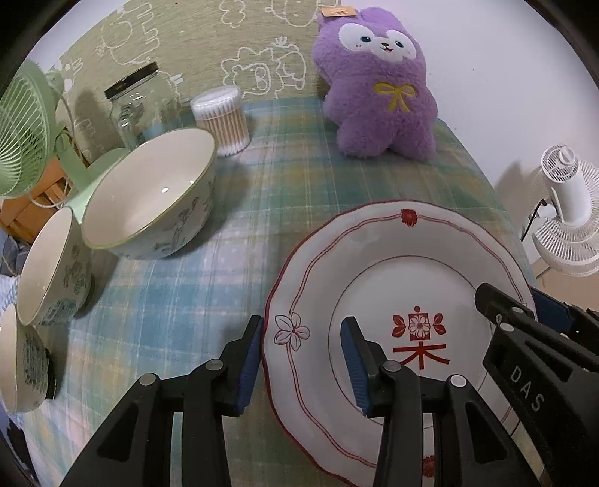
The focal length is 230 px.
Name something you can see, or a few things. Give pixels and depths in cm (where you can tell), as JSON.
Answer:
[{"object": "large leaf-patterned bowl", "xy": [150, 195], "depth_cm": 17.3}, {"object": "purple plush toy", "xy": [378, 97], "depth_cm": 17.4}, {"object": "glass jar", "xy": [139, 105]}, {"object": "white plate", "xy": [412, 262], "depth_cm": 14.8}, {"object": "green fan", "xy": [23, 127]}, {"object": "cotton swab tub", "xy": [221, 120], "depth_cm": 20.0}]

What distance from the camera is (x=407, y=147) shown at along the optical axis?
0.209 m

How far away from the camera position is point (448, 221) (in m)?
0.135

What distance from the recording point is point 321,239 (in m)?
0.135

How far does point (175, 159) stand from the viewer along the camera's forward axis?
0.167 meters

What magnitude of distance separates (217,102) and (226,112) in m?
0.016

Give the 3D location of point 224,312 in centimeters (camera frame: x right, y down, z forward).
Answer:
(-5.5, 3.6, 15.2)

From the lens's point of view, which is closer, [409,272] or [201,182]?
[201,182]

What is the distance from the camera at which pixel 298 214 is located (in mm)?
190

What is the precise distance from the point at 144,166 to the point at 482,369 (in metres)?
0.318

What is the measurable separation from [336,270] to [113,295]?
0.203 metres

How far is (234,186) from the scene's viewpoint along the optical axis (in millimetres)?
213

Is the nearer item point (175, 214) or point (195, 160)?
point (175, 214)

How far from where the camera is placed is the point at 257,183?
0.698 feet

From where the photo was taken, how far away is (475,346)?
0.117m

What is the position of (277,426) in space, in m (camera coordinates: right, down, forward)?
(-0.015, 0.101, 0.114)

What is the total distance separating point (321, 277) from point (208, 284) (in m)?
0.088

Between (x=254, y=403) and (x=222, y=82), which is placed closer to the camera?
(x=254, y=403)
